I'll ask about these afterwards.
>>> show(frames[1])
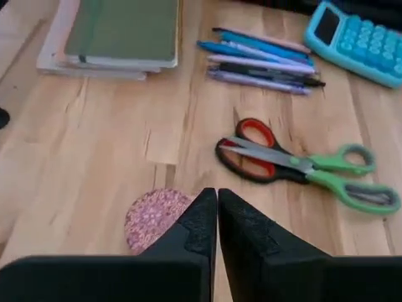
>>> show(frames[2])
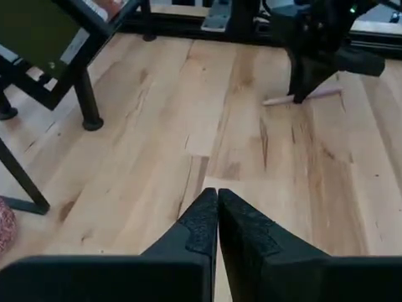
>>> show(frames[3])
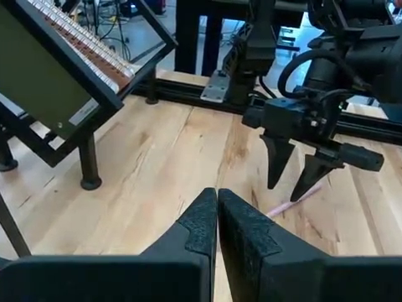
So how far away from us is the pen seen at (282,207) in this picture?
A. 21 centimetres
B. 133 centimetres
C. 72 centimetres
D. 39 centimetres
D
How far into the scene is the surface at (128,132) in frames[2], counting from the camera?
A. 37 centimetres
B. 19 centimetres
A
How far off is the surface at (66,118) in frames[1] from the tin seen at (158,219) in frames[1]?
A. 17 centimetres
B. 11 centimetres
A
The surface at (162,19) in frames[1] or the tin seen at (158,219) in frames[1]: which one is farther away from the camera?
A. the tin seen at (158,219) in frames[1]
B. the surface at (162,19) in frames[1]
B
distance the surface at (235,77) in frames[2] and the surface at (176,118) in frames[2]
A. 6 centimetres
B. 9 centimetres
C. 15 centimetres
C
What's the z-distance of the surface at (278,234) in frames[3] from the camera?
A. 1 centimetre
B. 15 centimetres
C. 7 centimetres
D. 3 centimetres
C
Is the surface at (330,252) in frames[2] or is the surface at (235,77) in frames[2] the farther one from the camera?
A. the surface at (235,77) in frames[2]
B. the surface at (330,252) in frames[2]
A
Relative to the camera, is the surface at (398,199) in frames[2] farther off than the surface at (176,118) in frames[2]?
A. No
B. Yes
A
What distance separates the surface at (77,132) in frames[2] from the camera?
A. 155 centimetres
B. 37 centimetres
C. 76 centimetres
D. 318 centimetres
B
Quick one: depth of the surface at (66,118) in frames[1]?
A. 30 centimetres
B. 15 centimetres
A
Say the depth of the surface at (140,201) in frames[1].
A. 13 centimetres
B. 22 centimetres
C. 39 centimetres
B
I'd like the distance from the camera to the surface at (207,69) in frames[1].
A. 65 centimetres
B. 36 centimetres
B
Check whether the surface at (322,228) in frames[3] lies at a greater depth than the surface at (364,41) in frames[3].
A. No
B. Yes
B
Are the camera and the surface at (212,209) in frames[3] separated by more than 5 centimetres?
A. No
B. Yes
B
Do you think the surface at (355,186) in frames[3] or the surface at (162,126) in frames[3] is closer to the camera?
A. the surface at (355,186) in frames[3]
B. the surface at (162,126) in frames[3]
A
